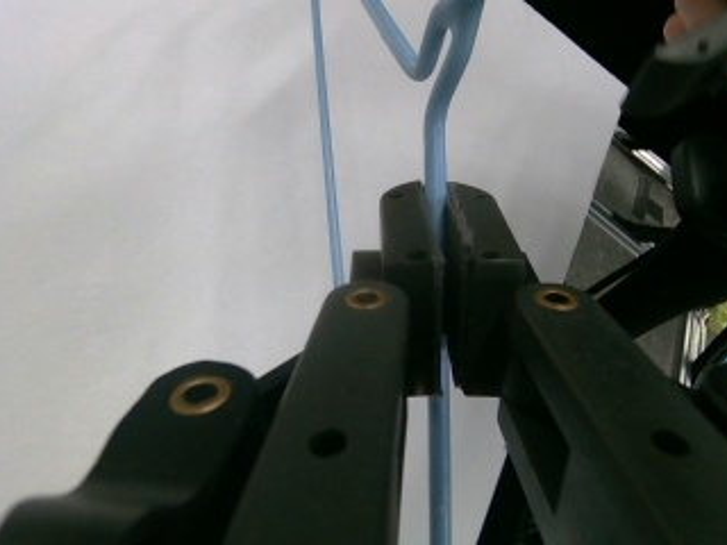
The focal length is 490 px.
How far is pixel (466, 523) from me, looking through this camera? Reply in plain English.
The range from the camera to pixel (466, 523) is 9.8 in.
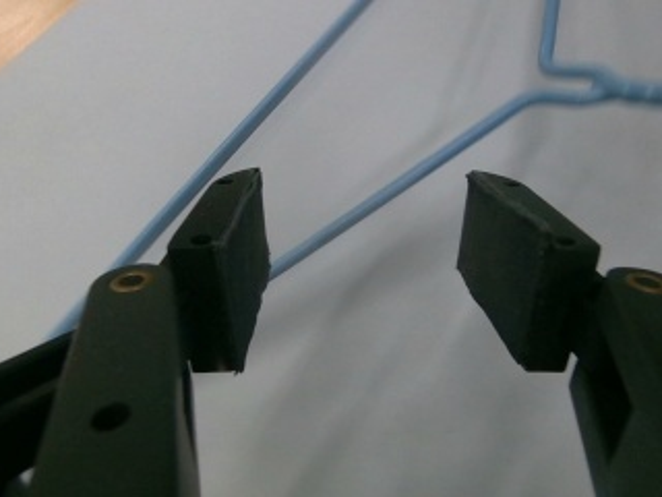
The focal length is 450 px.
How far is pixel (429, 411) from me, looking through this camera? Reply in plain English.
The range from the camera to pixel (429, 411) is 5.3 in.
